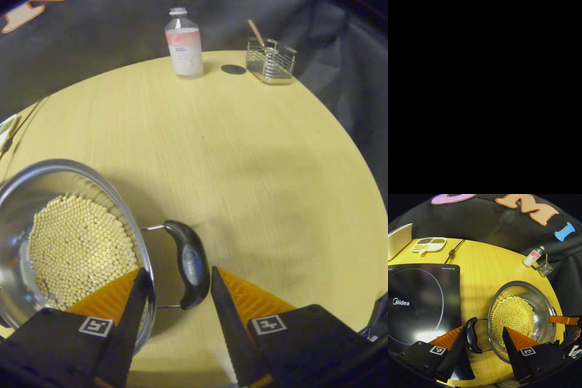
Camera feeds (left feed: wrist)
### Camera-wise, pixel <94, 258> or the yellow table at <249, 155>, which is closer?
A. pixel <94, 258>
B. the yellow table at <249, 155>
A. pixel <94, 258>

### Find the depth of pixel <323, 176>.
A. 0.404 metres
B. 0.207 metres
B. 0.207 metres

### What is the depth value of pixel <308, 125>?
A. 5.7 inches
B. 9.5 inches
B. 9.5 inches

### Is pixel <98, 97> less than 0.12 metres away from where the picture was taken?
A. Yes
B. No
B. No

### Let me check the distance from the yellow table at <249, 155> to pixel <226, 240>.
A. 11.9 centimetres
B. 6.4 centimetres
A. 11.9 centimetres

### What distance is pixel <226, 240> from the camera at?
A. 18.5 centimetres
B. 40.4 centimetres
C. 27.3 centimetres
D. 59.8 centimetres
A. 18.5 centimetres

